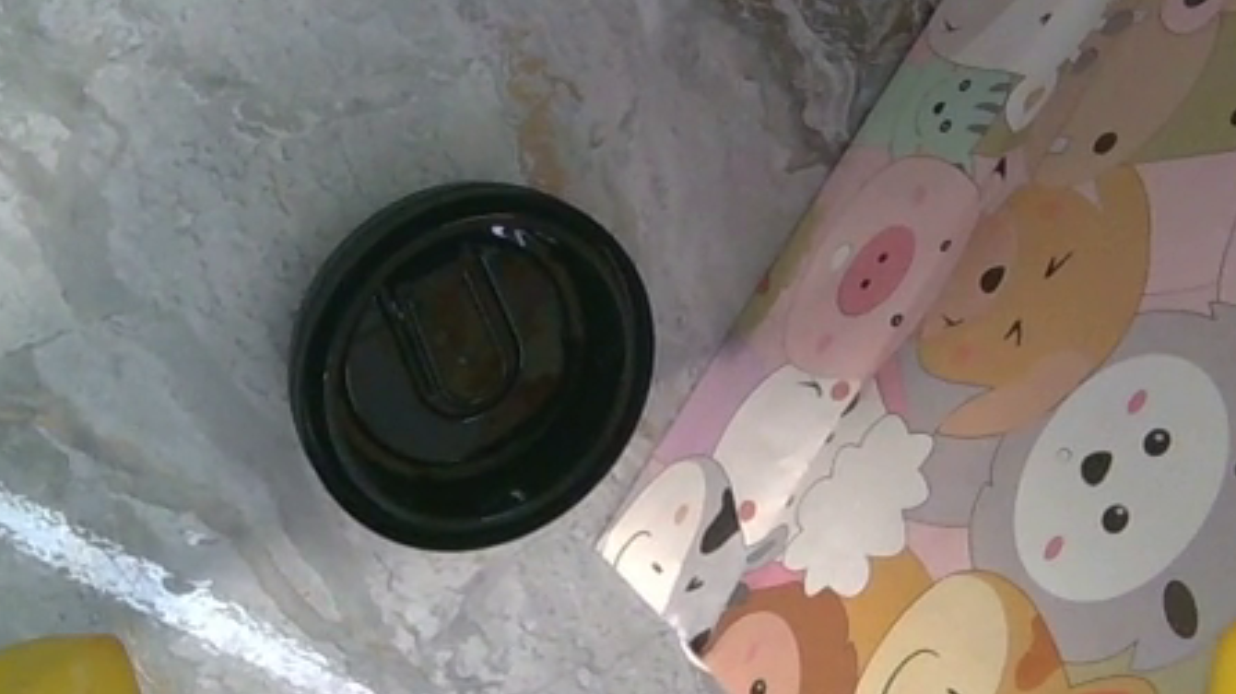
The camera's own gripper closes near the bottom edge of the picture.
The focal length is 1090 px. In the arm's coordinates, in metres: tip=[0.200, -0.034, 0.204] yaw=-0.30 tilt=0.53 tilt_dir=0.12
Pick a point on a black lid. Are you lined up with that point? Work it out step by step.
Black lid: at (474, 341)
Where the gripper would land: (283, 256)
Gap right in the picture ~ 0.043 m
Gap up in the picture ~ -0.025 m
Picture right, in the arm's axes = (cos(yaw), sin(yaw)) = (cos(-0.30), sin(-0.30)) = (0.955, -0.296)
Picture up, in the arm's axes = (-sin(yaw), cos(yaw)) = (0.296, 0.955)
Move = gap right * picture right + gap up * picture up = 0.043 * (0.955, -0.296) + (-0.025) * (0.296, 0.955) = (0.034, -0.037) m
Goal = tip + move = (0.200, -0.034) + (0.034, -0.037) = (0.234, -0.071) m
Distance to move = sqrt(0.034**2 + (-0.037)**2) = 0.050 m
Lined up (within 0.02 m)? 0.050 >= 0.02, so no
